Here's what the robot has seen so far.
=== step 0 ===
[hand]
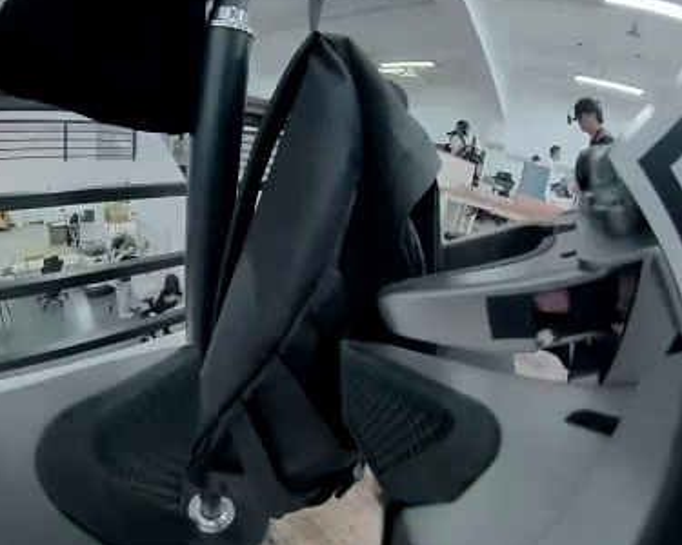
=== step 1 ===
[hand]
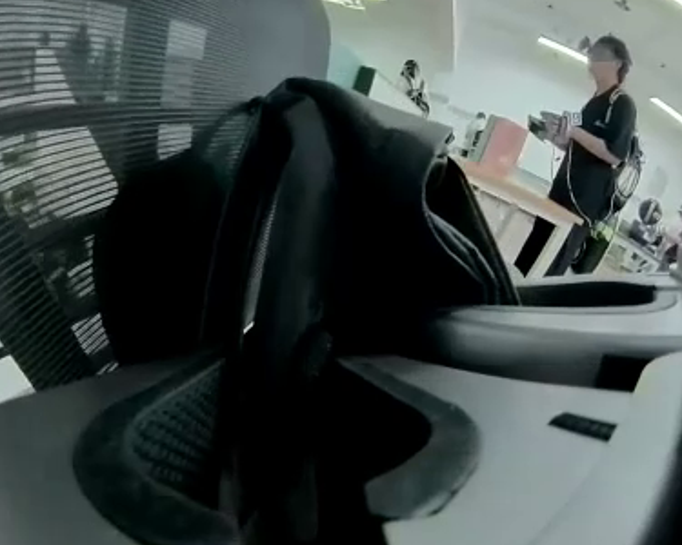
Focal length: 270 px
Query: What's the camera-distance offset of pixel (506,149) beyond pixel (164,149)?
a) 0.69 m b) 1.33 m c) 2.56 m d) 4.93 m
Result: b
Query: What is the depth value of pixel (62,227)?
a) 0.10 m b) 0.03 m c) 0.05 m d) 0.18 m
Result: a
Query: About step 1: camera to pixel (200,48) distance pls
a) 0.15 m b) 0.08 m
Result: a
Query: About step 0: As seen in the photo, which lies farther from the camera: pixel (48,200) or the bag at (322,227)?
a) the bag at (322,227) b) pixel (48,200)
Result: b
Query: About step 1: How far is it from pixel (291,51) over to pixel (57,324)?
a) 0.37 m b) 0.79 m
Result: a
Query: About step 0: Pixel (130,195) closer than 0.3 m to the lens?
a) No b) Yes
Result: a
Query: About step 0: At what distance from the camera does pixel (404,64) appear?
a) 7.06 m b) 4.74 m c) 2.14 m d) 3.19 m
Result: b
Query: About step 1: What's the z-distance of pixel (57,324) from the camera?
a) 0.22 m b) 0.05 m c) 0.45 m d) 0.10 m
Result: d
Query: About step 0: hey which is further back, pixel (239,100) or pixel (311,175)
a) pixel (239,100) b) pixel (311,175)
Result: a
